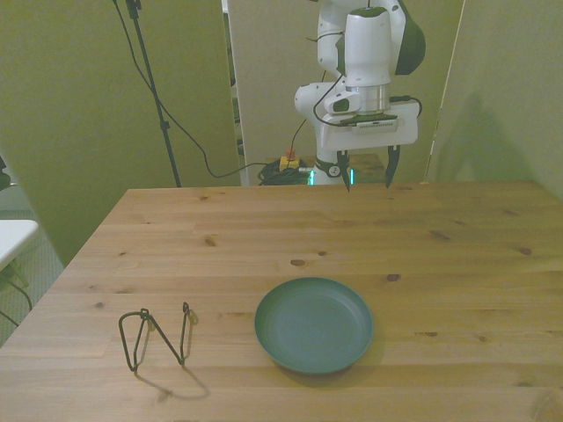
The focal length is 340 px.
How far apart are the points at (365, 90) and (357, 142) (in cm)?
10.9
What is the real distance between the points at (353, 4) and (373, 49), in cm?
27.6
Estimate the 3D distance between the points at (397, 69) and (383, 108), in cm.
11.7
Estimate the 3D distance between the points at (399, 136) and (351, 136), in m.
0.099
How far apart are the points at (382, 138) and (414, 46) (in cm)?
18.7
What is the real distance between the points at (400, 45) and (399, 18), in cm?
8.9
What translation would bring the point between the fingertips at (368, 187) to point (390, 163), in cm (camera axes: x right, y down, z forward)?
3.8, -4.8, -3.7
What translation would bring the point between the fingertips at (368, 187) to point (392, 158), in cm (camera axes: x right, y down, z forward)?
4.2, -5.9, -4.2
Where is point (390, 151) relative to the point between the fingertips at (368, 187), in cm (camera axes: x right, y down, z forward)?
3.4, -7.3, -4.9
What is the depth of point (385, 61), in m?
0.618
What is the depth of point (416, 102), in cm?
68.1
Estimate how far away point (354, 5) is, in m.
0.798
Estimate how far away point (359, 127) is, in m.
0.692
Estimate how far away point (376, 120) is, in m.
0.686
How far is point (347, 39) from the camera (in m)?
0.626
